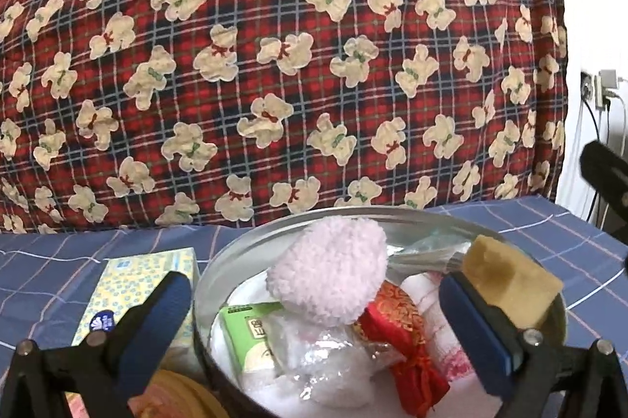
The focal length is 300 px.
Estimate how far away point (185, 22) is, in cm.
31.7
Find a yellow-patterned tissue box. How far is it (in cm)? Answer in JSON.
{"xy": [128, 279], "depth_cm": 20.5}
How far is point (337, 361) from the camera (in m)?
0.150
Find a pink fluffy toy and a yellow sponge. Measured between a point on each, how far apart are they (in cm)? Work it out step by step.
Pink fluffy toy: pixel (329, 274), depth ≈ 16.5 cm
Yellow sponge: pixel (508, 279), depth ≈ 14.6 cm
Gap across the image ≈ 10.8 cm
Depth gap = 16.5 − 14.6 = 1.9 cm
Distance = √(gap across the image² + depth gap²) = √(10.8² + 1.9²) = 11.0 cm
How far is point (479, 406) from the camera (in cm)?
12.9
